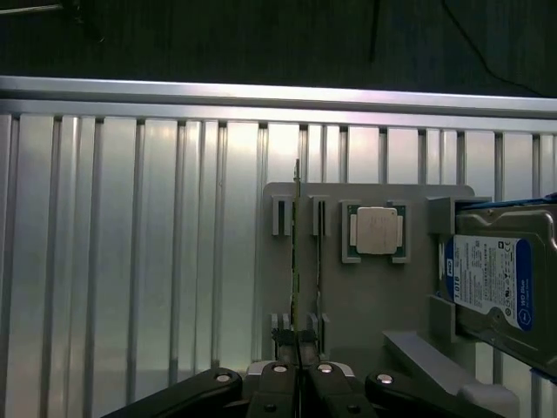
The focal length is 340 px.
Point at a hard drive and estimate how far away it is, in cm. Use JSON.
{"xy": [498, 276], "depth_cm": 24.3}
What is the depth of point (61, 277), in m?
0.323
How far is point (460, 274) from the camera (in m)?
0.288
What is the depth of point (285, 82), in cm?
119.9
